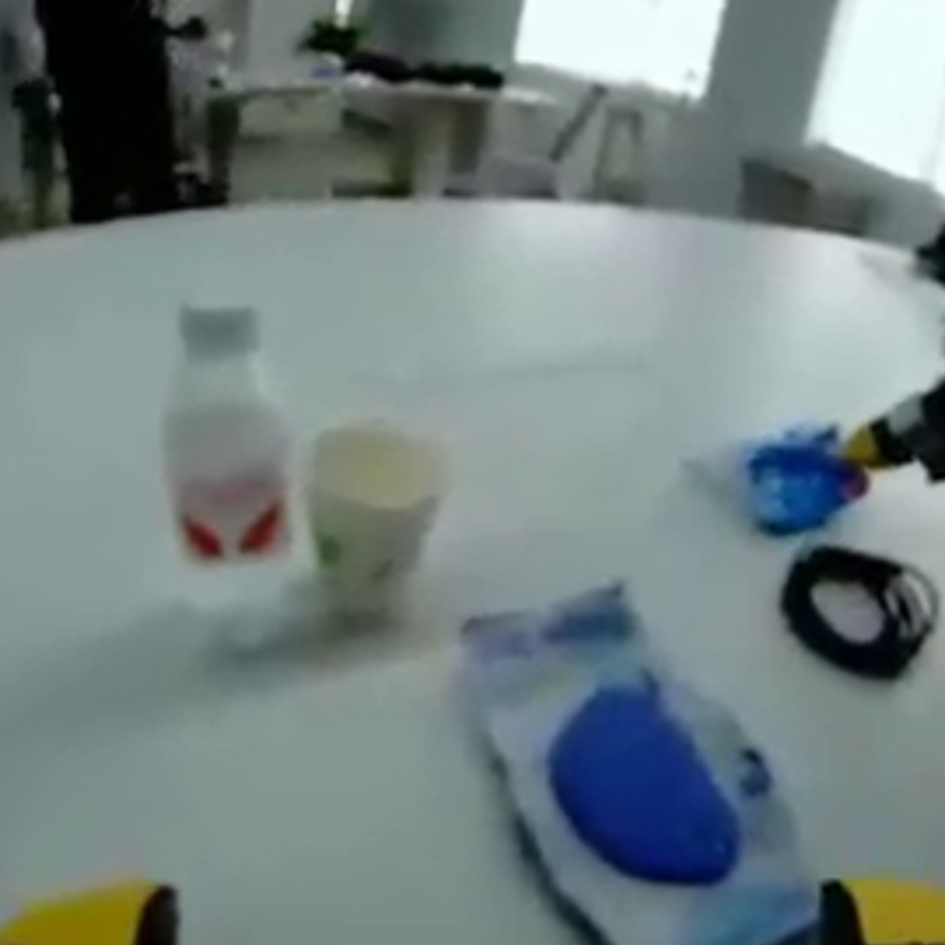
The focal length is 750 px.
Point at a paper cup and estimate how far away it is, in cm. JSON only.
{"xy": [372, 481], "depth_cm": 35.0}
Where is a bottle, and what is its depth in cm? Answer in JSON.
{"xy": [222, 414], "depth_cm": 27.9}
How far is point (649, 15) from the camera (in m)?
3.00
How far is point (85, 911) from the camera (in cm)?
8.9
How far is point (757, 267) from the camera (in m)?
1.09
